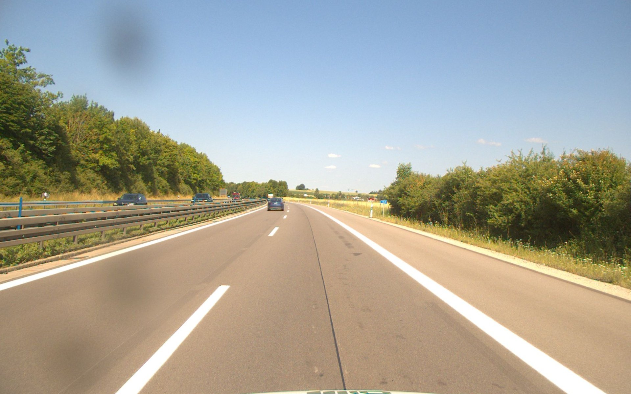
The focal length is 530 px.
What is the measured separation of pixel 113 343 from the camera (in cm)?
551

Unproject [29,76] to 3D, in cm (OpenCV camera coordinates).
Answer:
(-2785, -1073, 5068)

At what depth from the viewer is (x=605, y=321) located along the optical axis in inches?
265

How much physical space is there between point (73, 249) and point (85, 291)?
614 cm

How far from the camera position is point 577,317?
6.90 meters

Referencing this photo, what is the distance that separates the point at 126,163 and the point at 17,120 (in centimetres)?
3067

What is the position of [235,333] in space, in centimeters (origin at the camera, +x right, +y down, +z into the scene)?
(-96, 150, 598)

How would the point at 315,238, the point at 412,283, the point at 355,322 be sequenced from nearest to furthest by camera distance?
1. the point at 355,322
2. the point at 412,283
3. the point at 315,238

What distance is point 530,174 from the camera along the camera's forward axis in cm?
2004

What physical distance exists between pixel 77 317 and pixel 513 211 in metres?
16.9

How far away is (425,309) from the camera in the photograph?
289 inches

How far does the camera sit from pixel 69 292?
844cm

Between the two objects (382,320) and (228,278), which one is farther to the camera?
(228,278)

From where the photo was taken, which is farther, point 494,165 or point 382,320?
point 494,165

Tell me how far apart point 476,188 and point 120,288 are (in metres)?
20.3

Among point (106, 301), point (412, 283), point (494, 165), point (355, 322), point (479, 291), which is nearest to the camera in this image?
point (355, 322)

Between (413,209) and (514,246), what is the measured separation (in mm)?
20330

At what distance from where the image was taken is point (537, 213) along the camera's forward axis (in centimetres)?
1913

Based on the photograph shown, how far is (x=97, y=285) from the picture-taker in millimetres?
9014

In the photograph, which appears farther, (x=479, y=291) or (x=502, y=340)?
(x=479, y=291)

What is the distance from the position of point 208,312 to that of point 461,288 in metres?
4.45

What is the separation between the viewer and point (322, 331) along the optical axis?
20.2 ft

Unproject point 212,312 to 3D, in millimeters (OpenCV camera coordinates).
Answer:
(-1437, 1492, 7018)
